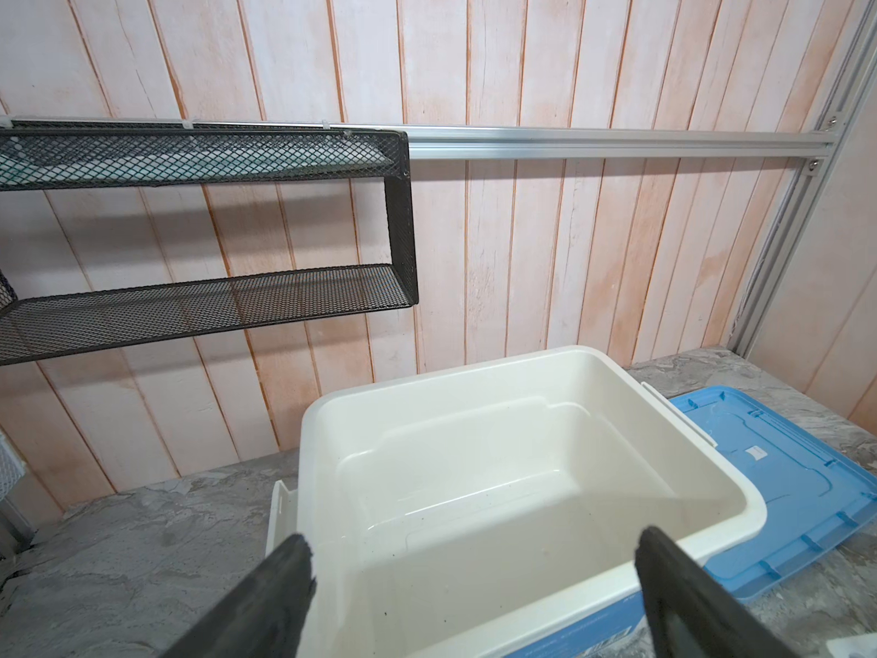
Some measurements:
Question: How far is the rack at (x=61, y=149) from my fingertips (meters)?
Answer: 0.33 m

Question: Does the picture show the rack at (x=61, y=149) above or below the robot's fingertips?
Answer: above

